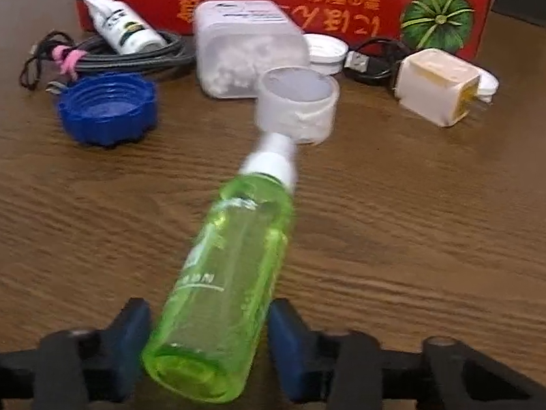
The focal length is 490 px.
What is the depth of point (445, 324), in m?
0.169
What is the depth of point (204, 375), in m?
0.110
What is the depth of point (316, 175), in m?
0.238
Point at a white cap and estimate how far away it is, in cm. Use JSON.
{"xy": [300, 103], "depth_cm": 24.3}
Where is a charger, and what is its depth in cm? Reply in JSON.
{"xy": [437, 87], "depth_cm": 26.6}
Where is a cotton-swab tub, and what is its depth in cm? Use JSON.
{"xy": [248, 54], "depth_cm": 27.8}
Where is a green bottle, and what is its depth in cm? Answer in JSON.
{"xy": [228, 279], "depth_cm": 12.9}
